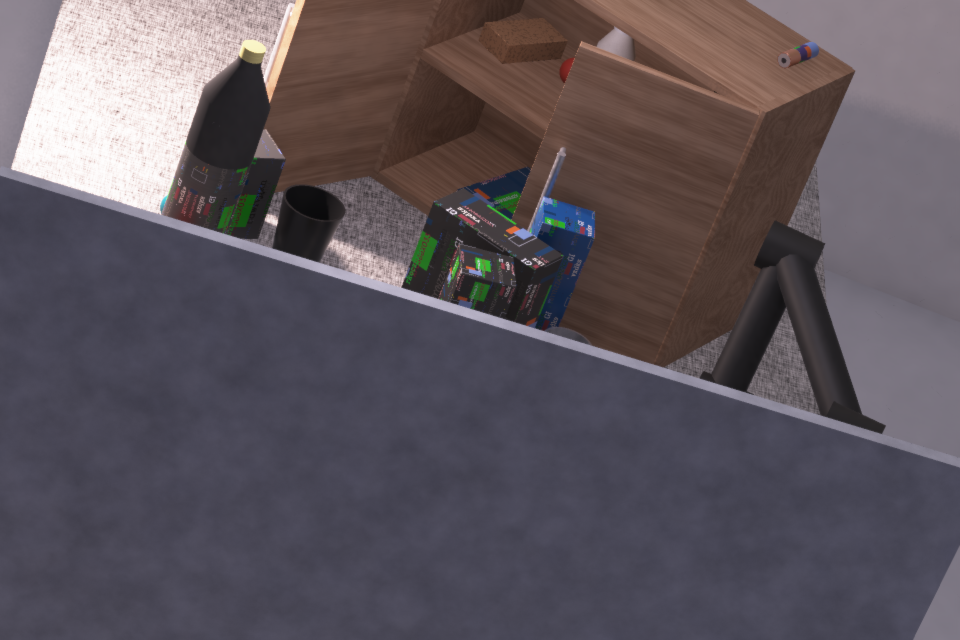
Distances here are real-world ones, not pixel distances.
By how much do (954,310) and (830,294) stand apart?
258 mm

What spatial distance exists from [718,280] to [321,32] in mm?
616

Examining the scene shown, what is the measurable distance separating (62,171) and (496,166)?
26.31 inches

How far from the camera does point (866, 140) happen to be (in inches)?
277.45

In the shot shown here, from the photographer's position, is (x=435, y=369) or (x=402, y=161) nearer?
(x=435, y=369)

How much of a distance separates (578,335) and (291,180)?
0.482m

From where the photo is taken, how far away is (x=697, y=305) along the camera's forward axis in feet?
15.920

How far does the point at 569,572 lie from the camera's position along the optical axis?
4.240 m

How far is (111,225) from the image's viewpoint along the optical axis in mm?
4022

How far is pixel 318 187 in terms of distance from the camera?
475.7 cm

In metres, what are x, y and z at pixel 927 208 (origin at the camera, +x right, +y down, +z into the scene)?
(0.860, -0.214, 7.092)

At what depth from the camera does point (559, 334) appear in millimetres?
4715

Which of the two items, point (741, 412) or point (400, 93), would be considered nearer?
point (741, 412)

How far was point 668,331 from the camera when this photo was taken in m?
4.834

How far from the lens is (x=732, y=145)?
183.93 inches

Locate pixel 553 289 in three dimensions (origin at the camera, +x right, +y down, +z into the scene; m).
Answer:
(0.094, -0.039, 4.707)

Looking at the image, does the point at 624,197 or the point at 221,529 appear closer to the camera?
the point at 221,529
